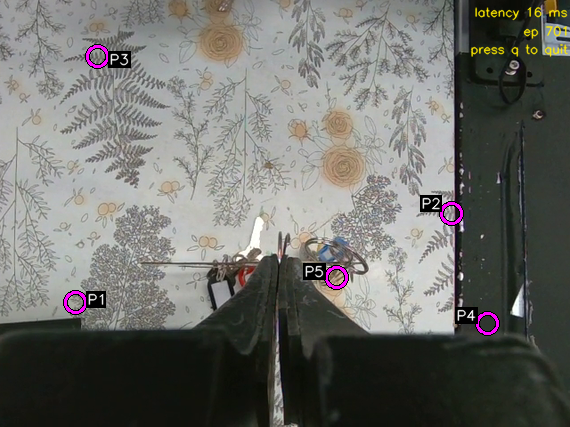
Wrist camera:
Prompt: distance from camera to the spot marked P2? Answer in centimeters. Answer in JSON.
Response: {"answer_cm": 35.7}

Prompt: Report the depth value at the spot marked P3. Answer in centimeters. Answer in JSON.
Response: {"answer_cm": 37.1}

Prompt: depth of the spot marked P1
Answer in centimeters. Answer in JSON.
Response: {"answer_cm": 33.3}

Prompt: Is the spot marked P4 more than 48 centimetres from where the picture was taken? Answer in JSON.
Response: {"answer": false}

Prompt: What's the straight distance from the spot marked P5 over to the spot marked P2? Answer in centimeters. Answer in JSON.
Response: {"answer_cm": 12.5}

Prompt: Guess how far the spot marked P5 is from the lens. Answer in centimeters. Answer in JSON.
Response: {"answer_cm": 34.4}

